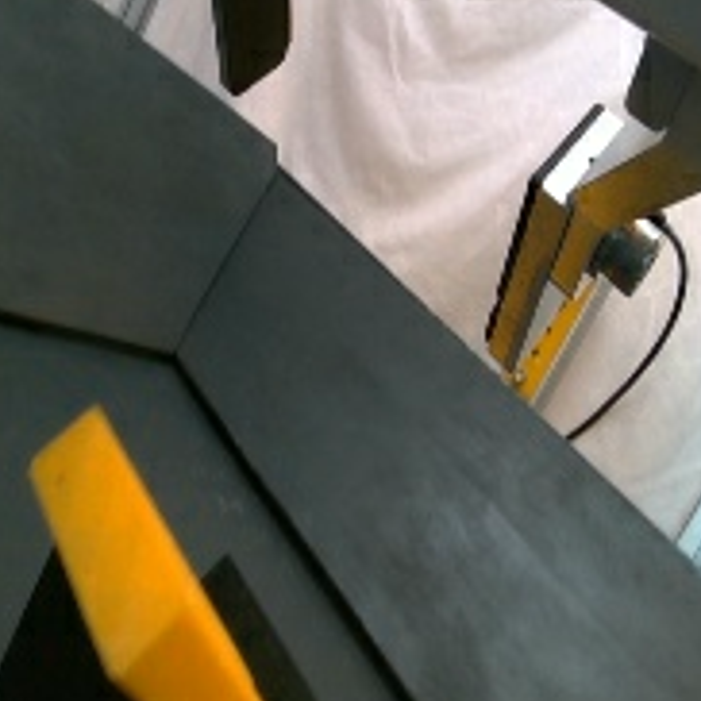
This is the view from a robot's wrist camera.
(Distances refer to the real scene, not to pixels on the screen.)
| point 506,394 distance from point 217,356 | 24.2 centimetres |
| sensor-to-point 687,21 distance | 6.8 centimetres |
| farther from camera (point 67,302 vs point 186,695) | Point 67,302 |
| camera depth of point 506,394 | 50.0 centimetres |
